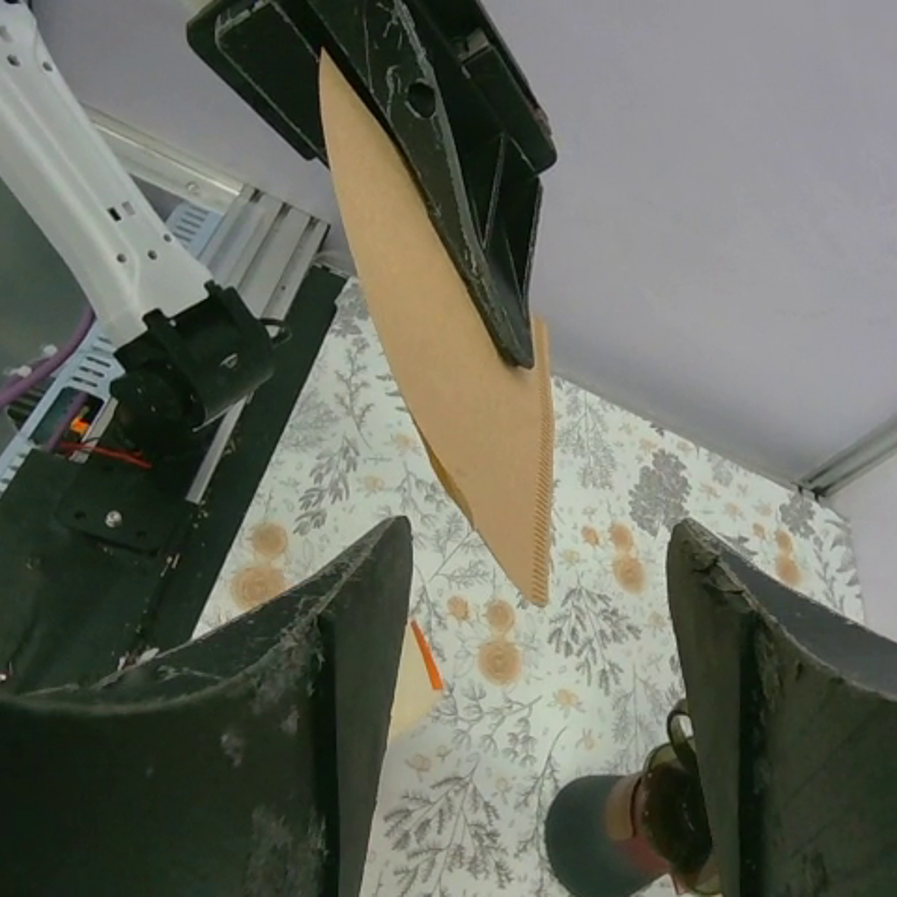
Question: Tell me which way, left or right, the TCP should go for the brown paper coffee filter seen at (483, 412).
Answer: left

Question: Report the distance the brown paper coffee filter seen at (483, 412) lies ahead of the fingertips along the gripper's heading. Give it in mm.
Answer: 56

